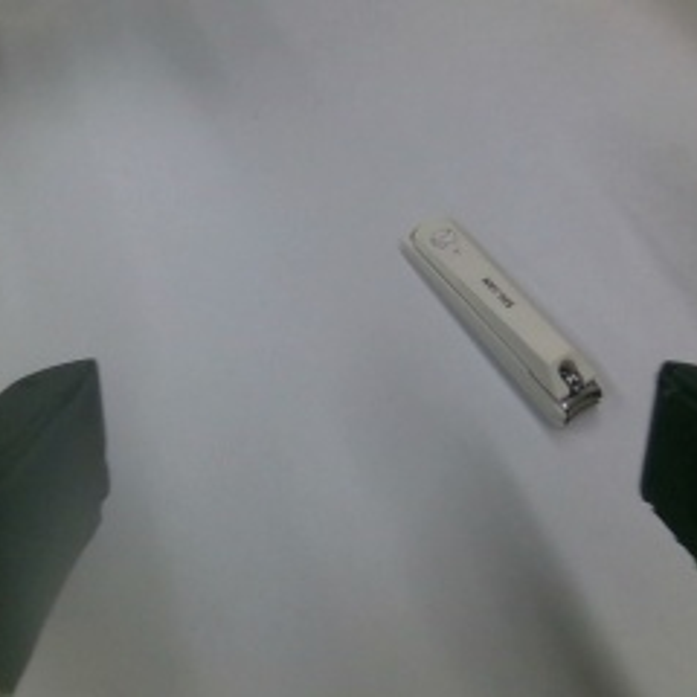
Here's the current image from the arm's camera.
1. Can you estimate how wide the white nail clipper actually is in mm? Tell me briefly.
Width-wise, the white nail clipper comes in at 16 mm.
2. What depth does the camera see the white nail clipper at in mm? Answer in a sentence.
The camera's distance to the white nail clipper comes out to 152 mm.
3. what length is the white nail clipper
Answer in mm. Answer in a sentence.
At full length, the white nail clipper measures close to 68 mm.
